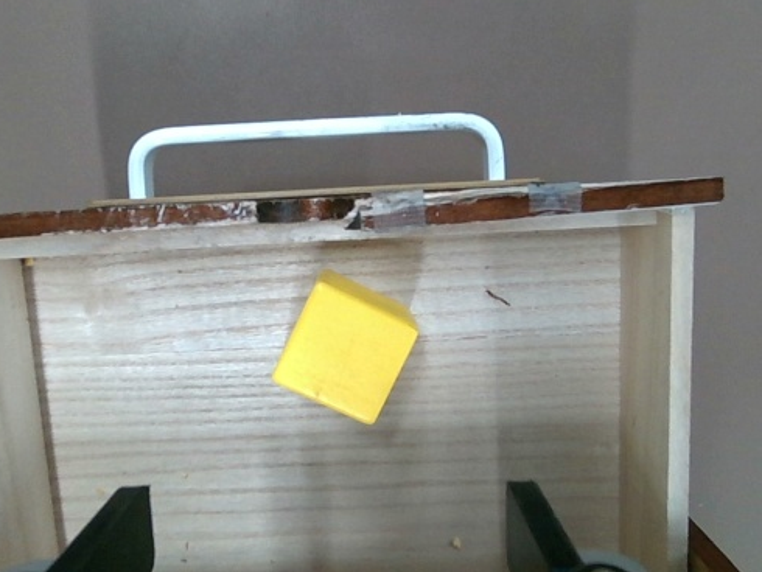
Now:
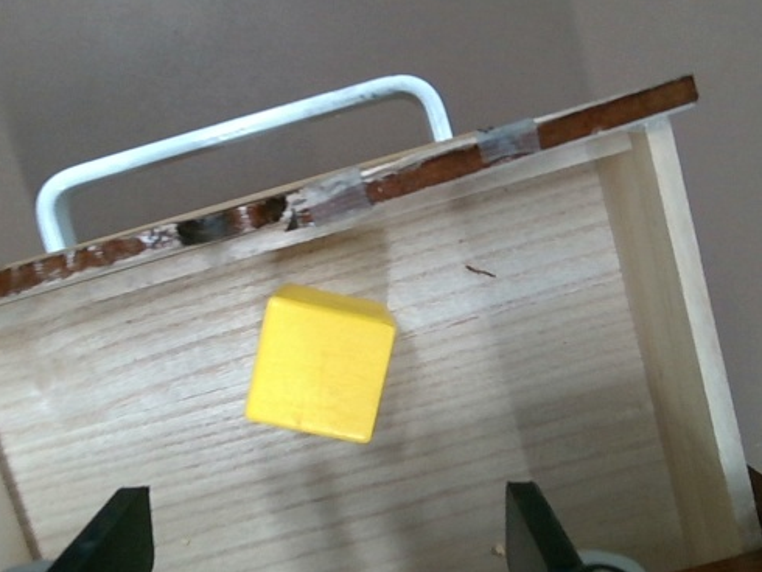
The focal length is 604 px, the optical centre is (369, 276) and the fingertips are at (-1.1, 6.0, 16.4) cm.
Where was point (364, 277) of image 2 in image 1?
[395, 279]
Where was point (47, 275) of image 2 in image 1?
[137, 221]
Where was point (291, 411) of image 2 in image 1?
[313, 383]
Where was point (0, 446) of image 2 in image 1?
[41, 355]
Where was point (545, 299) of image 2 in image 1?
[548, 334]
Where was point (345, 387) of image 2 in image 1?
[363, 373]
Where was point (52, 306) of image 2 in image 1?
[124, 246]
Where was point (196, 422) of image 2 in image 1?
[218, 372]
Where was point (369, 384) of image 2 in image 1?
[384, 375]
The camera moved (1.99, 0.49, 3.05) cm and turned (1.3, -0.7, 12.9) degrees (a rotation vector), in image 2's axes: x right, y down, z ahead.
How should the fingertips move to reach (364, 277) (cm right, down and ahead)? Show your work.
Match in image 1: (395, 279)
Lens distortion: small
Without the rotation = (395, 279) rotated by (-1.3, 0.7, -12.9) degrees = (404, 286)
Disparity in x = 404 − 364 = 40 px
Pixels from centre = 404 − 369 = 35 px
Depth = (focal length × move right − pixels from centre × move ahead) / disparity = (604 × 1.99 − 35 × 3.05) / 40 = (1201.96 − 106.75) / 40 = 1095.21 / 40 = 27.4 cm
Right of the camera = (x − centre x) × depth / focal length = (364 − 369) × 27.4 / 604 = -0.2 cm
Down from the camera = (y − centre y) × depth / focal length = (277 − 276) × 27.4 / 604 = 0.0 cm
Offset = (right, down, depth) − fingertips = (-0.2, 0.0, 27.4) − (-1.1, 6.0, 16.4) = (0.9, -6.0, 11.0) cm
Would closing now pinch that exact spot? no
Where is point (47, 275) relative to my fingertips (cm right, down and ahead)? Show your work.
Match in image 1: (137, 221)
Lens distortion: small
Without the rotation = (137, 221) rotated by (-1.3, 0.7, -12.9) degrees = (141, 287)
Disparity in x = 141 − 47 = 94 px
Pixels from centre = 141 − 369 = -228 px
Depth = (focal length × move right − pixels from centre × move ahead) / disparity = (604 × 1.99 − (-228) × 3.05) / 94 = (1201.96 − (-695.4)) / 94 = 1897.36 / 94 = 20.2 cm
Right of the camera = (x − centre x) × depth / focal length = (47 − 369) × 20.2 / 604 = -10.8 cm
Down from the camera = (y − centre y) × depth / focal length = (275 − 276) × 20.2 / 604 = 0.0 cm
Offset = (right, down, depth) − fingertips = (-10.8, 0.0, 20.2) − (-1.1, 6.0, 16.4) = (-9.7, -6.0, 3.8) cm
Would closing now pinch that exact spot? no
